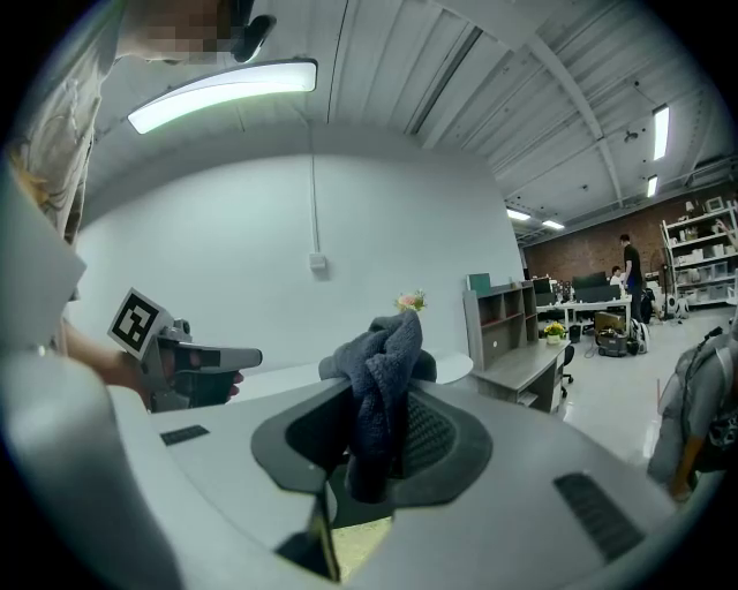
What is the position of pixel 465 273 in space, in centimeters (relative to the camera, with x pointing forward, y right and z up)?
(127.7, 73.3, 16.0)

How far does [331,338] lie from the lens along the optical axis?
38.29 inches

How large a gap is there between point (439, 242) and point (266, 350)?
1.36 m

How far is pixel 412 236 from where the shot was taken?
117.9 centimetres

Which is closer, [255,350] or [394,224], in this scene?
[255,350]

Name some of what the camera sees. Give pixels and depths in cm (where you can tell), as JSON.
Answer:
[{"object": "cloth", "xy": [381, 375], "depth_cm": 8.7}, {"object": "seat", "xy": [360, 538]}]

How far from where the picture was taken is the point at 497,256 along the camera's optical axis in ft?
4.67

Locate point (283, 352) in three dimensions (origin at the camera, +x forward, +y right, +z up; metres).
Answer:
(0.891, -0.502, -0.328)

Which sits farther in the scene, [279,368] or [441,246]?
[441,246]

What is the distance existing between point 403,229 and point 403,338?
118.4 cm

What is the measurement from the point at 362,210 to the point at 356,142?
27.05 inches

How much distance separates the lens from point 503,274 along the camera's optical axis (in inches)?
55.88

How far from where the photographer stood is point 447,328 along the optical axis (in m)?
1.18

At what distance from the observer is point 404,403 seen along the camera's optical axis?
3.49 inches

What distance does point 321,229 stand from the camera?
101.7 cm

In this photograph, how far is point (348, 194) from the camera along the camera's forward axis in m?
1.09

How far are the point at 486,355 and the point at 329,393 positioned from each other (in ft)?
5.19

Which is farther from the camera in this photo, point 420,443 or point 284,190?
point 284,190
